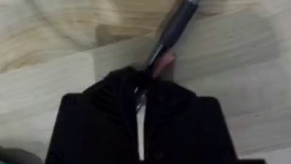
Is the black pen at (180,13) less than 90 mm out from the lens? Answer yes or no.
no

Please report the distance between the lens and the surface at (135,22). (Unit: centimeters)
I'd say 18.2 cm.

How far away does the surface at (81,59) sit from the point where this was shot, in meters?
The camera is 0.199 m from the surface at (81,59).

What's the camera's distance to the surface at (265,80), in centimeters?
Approximately 20.6 cm.

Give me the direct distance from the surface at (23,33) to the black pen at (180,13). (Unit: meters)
Straight line: 0.109 m.

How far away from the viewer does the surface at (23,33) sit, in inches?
About 7.4 in.

